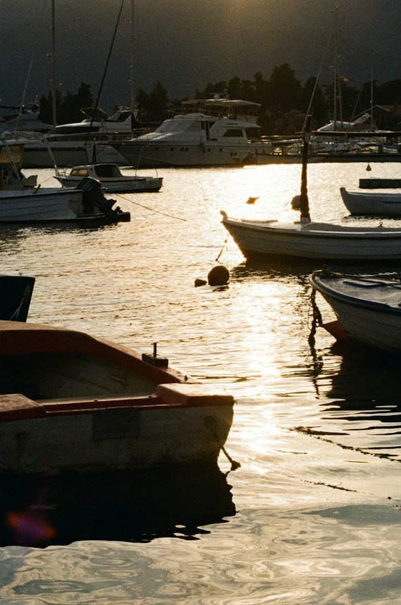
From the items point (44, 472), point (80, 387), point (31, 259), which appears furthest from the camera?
point (31, 259)

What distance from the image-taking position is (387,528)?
28.6 feet

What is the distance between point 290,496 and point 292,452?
1.53 metres

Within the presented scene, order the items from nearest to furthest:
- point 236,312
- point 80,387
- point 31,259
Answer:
point 80,387 < point 236,312 < point 31,259

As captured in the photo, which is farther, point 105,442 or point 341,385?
point 341,385

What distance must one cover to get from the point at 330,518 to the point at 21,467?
2.69 m

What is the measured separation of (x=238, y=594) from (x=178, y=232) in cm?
3292

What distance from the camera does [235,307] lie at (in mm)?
22072

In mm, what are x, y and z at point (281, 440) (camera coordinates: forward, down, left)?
(11629, 1506, -882)

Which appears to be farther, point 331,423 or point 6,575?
point 331,423

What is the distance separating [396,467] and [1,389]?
4.48 m

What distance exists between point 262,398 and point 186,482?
13.7ft

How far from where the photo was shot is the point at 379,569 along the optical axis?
7814mm

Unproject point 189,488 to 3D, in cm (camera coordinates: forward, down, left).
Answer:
(961, 168, 11)

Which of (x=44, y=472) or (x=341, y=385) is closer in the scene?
(x=44, y=472)

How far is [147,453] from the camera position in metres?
9.51

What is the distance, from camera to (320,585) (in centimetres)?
751

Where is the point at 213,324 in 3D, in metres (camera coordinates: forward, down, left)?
(19.81, 0.42, -0.23)

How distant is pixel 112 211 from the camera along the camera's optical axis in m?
42.9

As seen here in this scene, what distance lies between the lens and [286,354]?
1694 cm

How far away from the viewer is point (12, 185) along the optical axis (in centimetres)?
4191

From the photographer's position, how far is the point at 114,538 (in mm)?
8490

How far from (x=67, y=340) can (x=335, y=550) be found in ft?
15.5
